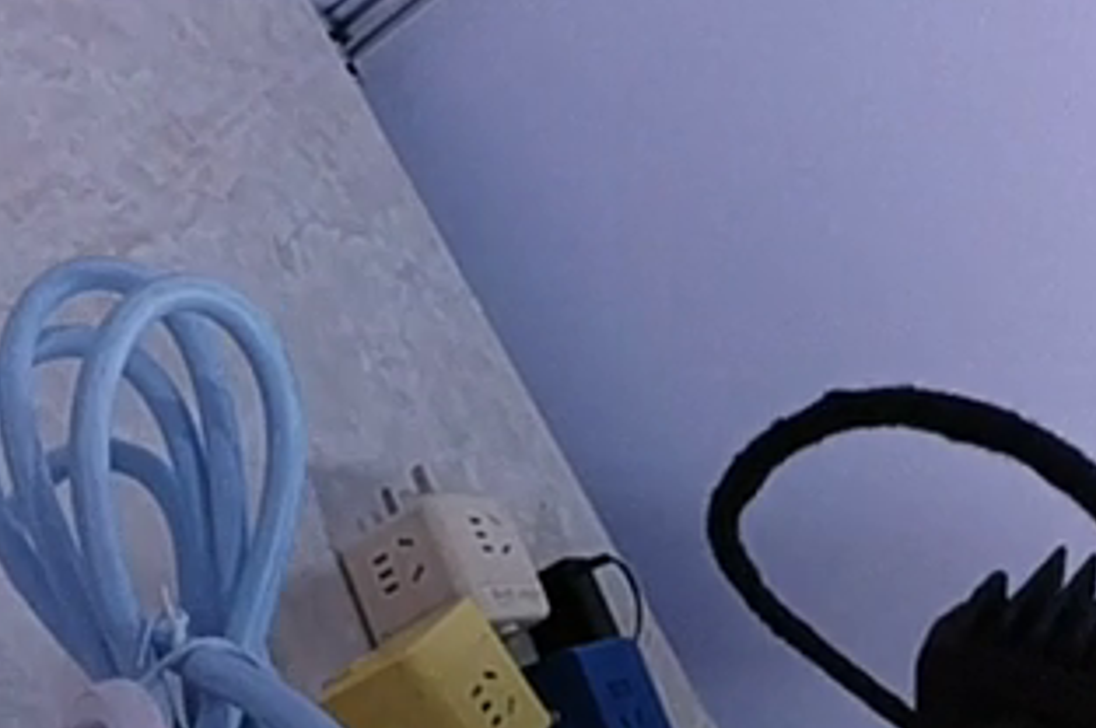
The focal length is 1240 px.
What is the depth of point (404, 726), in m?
0.420
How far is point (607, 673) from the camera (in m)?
0.517
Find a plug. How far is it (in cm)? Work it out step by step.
Location: (442, 551)
Edge pixels: (355, 600), (511, 529)
Apparent span = sqrt((511 - 355)**2 + (600 - 529)**2) = 171 px
Physical span ~ 7.0 cm
Depth = focal length * physical span / apparent span = 1240 * 7.0 / 171 = 50.8 cm
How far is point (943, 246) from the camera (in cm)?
71.3
